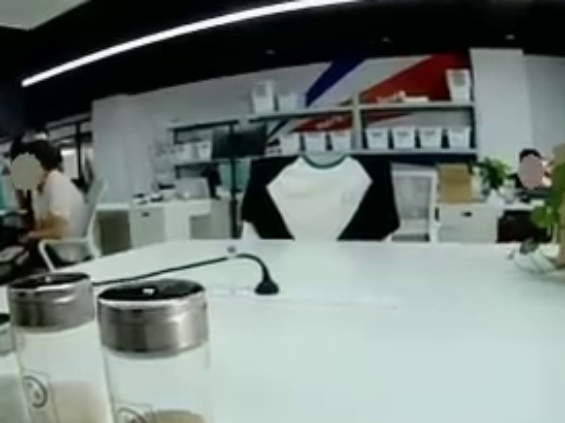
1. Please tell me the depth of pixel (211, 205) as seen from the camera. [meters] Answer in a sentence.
From the viewpoint of this photo, pixel (211, 205) is 4.298m away.
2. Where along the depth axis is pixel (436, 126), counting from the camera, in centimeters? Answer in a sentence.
From the viewpoint of this photo, pixel (436, 126) is 495.8cm away.
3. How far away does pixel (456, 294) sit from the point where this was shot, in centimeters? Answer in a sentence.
Measured from the camera, pixel (456, 294) is 62.0cm away.
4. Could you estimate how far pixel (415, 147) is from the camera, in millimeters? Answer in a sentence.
Pixel (415, 147) appears at a camera distance of 4930mm.
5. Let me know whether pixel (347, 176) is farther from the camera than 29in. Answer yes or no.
Yes
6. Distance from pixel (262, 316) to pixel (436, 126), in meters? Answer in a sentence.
distance from pixel (436, 126) to pixel (262, 316) is roughly 4.934m
